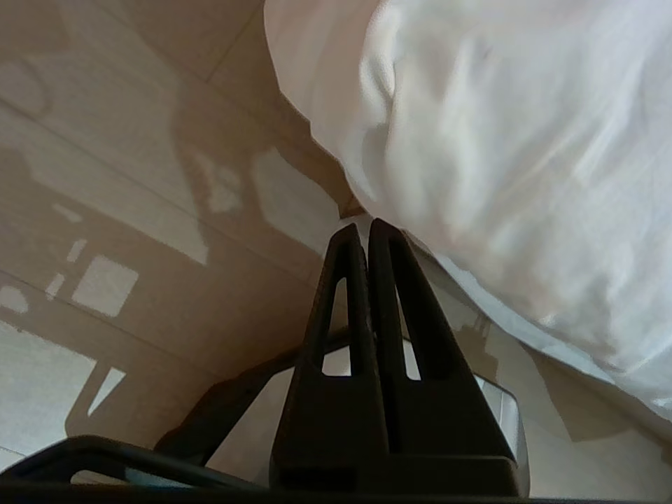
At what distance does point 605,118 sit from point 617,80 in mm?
19

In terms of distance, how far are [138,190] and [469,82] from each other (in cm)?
59.6

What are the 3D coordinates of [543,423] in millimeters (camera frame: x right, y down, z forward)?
(460, 381, 1008)

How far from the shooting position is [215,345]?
72.6cm

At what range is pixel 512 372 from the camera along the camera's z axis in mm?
968

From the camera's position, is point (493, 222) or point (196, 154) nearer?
point (493, 222)

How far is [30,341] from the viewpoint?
2.068 feet

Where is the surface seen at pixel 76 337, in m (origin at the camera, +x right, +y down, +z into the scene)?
(-0.377, 0.124, 0.653)

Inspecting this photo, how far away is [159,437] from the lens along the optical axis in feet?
2.25

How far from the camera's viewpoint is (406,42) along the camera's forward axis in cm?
20.6

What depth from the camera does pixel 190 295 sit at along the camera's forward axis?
0.71 meters

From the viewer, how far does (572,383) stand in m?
1.04

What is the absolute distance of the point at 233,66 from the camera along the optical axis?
0.73 meters

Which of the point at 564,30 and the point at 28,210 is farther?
the point at 28,210

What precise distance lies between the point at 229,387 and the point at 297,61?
1.486 ft

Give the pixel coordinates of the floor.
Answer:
(51, 209)

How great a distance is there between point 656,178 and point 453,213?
115 millimetres

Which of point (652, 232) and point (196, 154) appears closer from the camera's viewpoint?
point (652, 232)
